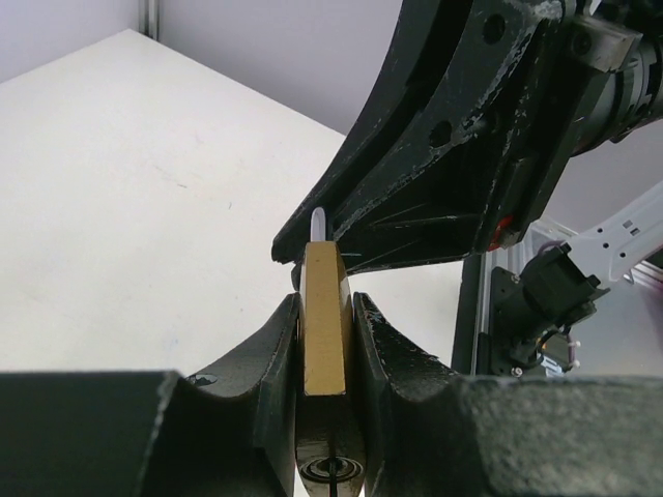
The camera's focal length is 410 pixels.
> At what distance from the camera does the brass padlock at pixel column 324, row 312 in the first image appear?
10 cm.
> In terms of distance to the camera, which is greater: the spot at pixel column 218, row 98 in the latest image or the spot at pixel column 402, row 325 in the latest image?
The spot at pixel column 218, row 98 in the latest image.
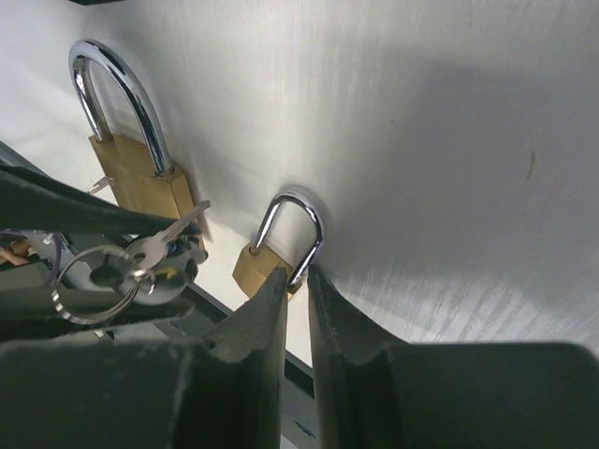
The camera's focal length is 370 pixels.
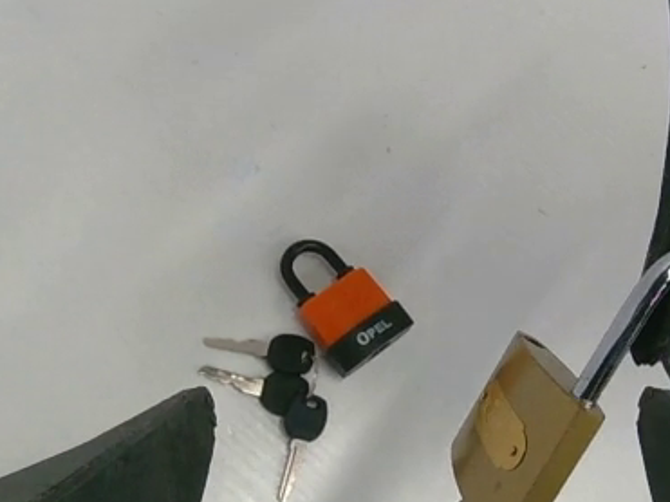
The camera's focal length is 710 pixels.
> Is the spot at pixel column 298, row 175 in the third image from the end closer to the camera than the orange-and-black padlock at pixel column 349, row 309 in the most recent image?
No.
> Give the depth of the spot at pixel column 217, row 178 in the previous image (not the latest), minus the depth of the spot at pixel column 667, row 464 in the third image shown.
3 cm.
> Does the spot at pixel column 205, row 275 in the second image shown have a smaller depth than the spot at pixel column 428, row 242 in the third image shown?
Yes.
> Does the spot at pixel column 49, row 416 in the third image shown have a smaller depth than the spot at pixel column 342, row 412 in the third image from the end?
No.
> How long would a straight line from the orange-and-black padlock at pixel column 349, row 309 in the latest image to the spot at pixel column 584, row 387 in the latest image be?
18 cm.
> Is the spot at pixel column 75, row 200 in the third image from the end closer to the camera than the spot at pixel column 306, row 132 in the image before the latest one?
No.
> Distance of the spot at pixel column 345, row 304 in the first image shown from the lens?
11 cm.
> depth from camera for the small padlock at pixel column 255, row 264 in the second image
16 cm.
